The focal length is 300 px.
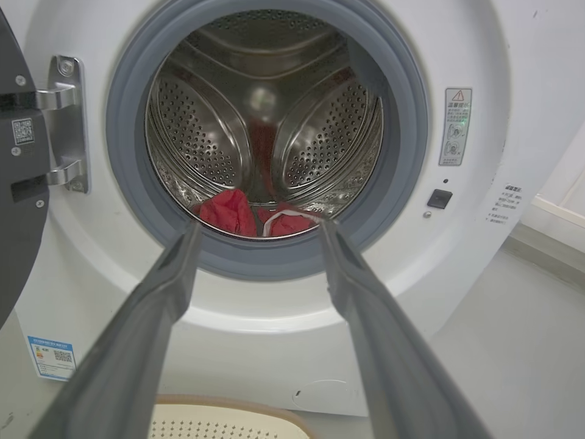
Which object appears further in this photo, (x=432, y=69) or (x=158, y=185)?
(x=158, y=185)

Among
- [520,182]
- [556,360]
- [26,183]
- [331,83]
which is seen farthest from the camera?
[556,360]

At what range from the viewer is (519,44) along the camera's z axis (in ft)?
0.892

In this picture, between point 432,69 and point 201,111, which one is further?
point 201,111

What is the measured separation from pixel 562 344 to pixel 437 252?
36.94 inches

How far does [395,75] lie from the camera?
0.956 feet

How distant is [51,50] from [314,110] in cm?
52.2

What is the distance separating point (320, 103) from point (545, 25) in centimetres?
45.5

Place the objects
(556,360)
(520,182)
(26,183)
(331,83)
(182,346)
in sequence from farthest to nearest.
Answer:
(556,360) → (331,83) → (182,346) → (520,182) → (26,183)

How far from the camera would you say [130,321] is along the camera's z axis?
0.069 meters

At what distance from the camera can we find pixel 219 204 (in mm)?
542

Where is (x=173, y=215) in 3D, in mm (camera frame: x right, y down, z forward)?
(-162, -5, 398)

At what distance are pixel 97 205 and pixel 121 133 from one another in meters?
0.100

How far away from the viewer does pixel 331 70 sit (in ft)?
2.111

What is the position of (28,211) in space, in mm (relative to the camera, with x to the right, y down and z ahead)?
(-248, -7, 258)

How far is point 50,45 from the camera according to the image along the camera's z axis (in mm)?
247

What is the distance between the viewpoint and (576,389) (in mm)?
824

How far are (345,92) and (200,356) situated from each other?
60.1cm

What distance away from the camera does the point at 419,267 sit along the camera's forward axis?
1.344ft

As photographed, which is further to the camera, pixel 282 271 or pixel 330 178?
pixel 330 178

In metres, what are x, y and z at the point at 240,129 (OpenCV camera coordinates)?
(-0.121, -0.208, 0.684)

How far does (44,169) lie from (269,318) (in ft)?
1.104

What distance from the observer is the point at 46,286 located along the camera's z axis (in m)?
0.369
